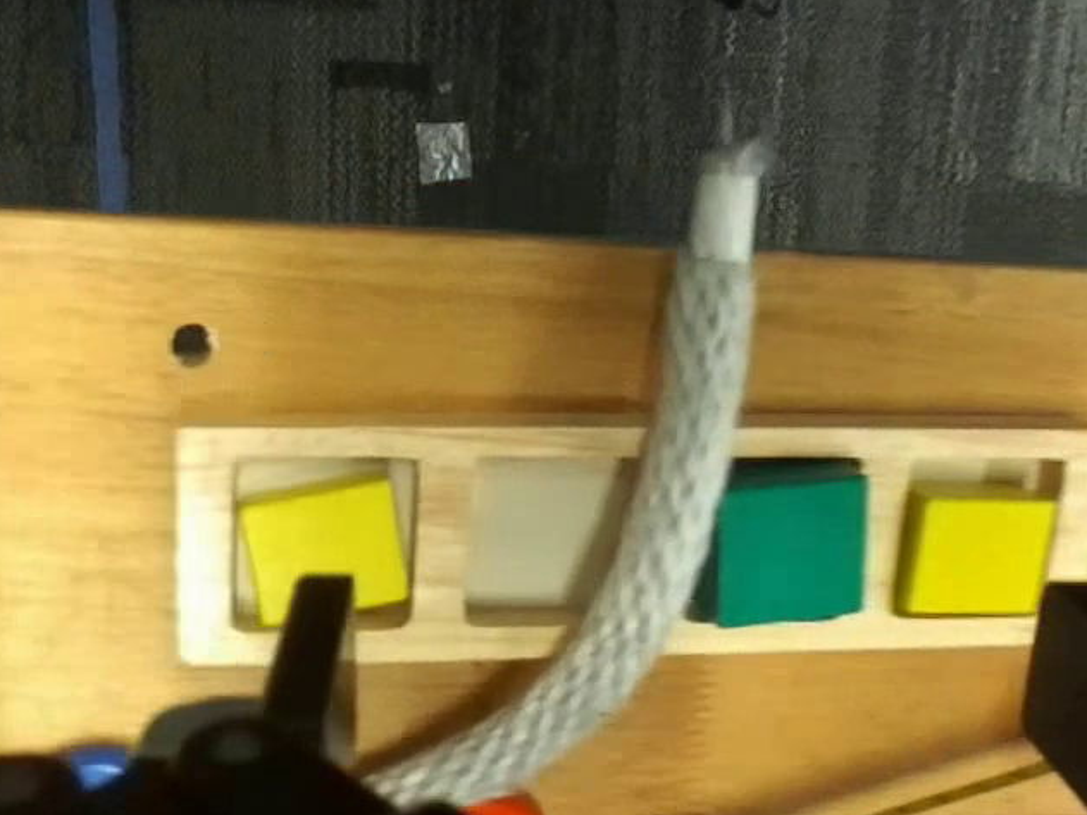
Operator: How far into the scene is the yellow square near (x=322, y=528), counting from the camera? Answer in a sentence.
Robot: Seen from the camera, the yellow square near (x=322, y=528) lies at a depth of 268 mm.
Operator: how far away is the square block near (x=781, y=574) from the camera in this shot
Answer in a sentence.
Robot: The z-distance from the camera to the square block near (x=781, y=574) is 275 mm.
Operator: What's the straight distance from the yellow square near (x=322, y=528) over to the square block near (x=781, y=574)? Answer in a sentence.
Robot: Measured in 3D, the distance from the yellow square near (x=322, y=528) to the square block near (x=781, y=574) is 100 mm.
Operator: Estimate the square block near (x=781, y=574)'s real width, not how big it looks in the image. Answer in a sentence.
Robot: From the image, the width of the square block near (x=781, y=574) is estimated at 34 mm.
